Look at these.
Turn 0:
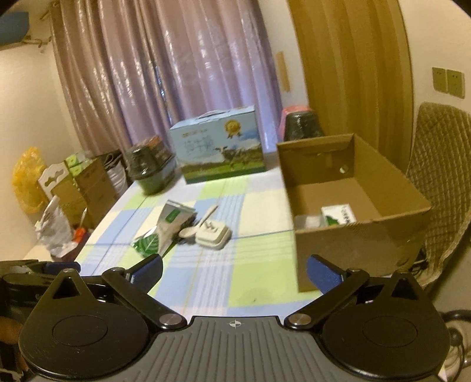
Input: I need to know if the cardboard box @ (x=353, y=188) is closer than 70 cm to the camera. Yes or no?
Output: yes
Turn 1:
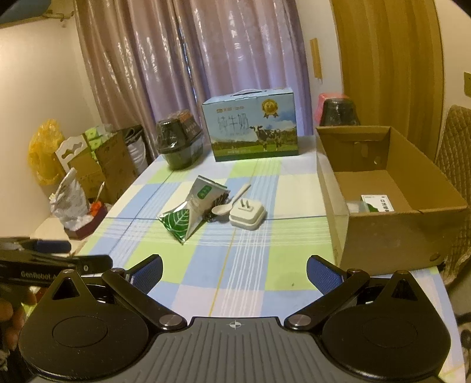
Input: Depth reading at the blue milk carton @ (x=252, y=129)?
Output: 62.4 cm
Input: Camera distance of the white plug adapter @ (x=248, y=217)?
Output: 43.0 cm
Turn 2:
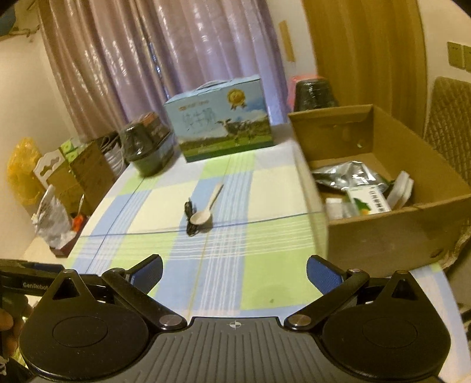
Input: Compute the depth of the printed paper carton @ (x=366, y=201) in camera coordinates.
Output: 28.4 cm
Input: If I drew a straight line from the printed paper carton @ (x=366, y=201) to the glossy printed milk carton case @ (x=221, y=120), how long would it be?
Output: 42.5 cm
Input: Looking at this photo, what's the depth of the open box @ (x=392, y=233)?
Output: 18.4 cm
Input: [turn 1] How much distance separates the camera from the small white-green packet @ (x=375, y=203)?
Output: 33.3 cm
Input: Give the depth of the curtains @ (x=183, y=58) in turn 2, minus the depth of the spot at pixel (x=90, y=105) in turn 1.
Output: -38.5 cm
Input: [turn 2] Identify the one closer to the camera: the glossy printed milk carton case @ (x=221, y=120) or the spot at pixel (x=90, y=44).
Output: the glossy printed milk carton case @ (x=221, y=120)
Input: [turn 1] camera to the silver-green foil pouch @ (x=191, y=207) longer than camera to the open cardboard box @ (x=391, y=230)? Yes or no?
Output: yes
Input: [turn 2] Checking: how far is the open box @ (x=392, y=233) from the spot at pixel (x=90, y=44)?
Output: 196.2 cm
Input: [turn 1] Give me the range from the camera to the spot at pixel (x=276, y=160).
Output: 65.1 cm
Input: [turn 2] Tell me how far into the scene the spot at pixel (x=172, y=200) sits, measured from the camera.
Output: 52.5 cm
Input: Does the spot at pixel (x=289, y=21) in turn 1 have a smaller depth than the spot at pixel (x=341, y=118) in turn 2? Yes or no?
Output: no
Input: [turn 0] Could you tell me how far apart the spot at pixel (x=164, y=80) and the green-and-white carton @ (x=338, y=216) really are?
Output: 149.2 cm
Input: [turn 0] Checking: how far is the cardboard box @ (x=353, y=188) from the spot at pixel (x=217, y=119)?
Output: 41.9 cm
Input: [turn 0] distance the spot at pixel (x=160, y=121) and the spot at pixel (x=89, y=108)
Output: 76.3 cm
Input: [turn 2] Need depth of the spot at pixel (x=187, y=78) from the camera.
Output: 130.1 cm
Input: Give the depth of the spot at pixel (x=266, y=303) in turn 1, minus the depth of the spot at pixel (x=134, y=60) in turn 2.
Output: -89.9 cm
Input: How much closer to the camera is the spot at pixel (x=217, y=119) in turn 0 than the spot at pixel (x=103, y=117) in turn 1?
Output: 105.8 cm
